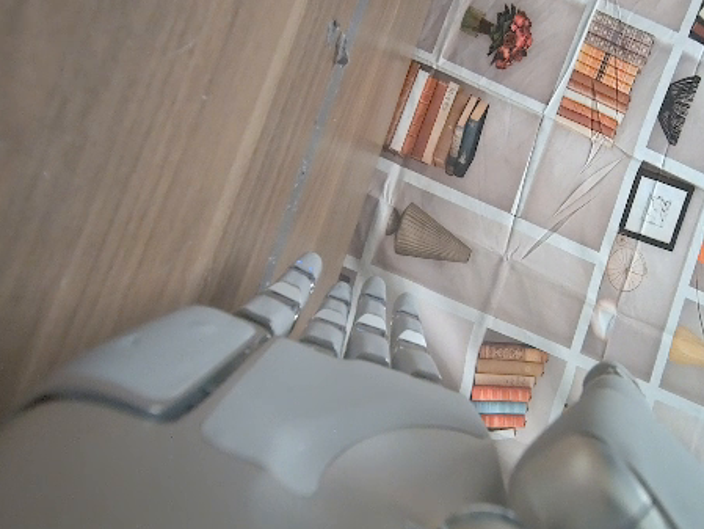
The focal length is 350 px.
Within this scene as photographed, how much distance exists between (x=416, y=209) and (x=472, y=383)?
26.4 centimetres

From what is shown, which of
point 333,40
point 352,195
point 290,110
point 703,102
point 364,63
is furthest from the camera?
point 703,102

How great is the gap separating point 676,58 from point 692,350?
1.429ft

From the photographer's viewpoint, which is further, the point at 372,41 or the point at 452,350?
the point at 452,350

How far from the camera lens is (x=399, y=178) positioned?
0.538 m

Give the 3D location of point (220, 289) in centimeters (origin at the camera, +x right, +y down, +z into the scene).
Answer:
(-6.8, 1.3, 20.6)

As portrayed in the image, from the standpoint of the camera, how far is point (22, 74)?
9.4 cm

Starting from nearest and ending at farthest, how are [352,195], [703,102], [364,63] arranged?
1. [364,63]
2. [352,195]
3. [703,102]

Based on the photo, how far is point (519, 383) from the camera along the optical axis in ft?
1.627

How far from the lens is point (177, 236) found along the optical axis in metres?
0.160

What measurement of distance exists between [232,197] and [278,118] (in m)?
0.051

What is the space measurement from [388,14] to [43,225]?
34.0 cm

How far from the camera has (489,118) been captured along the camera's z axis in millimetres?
523

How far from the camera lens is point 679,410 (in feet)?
1.496

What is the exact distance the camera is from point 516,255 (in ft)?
1.661

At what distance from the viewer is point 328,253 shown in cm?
40.8

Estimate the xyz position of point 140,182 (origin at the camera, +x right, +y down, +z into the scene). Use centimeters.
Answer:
(-6.8, -2.5, 13.4)

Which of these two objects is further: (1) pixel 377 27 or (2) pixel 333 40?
(1) pixel 377 27

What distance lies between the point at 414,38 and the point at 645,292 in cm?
50.6

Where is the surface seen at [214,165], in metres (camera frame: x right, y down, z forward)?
(-0.057, -0.039, 0.167)

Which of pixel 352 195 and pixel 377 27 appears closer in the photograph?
pixel 377 27

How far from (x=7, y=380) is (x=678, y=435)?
2.393ft

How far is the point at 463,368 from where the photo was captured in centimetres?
50.9
